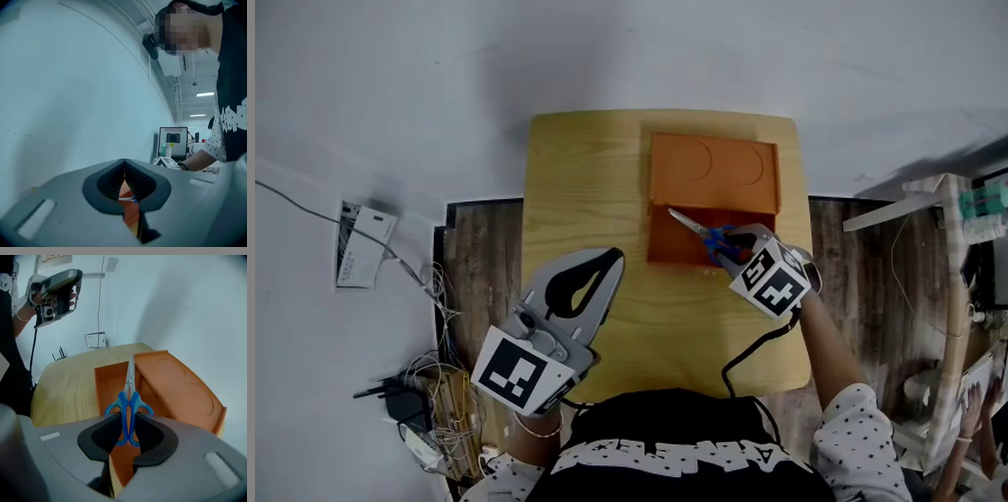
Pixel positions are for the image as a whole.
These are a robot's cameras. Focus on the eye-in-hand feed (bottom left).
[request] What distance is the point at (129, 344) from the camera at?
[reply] 0.427 metres
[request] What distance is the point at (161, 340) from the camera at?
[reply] 0.316 metres
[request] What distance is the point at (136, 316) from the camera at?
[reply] 0.415 metres
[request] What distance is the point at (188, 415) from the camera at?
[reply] 0.096 metres
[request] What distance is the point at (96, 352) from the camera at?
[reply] 0.360 metres
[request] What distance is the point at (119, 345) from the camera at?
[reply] 0.412 metres
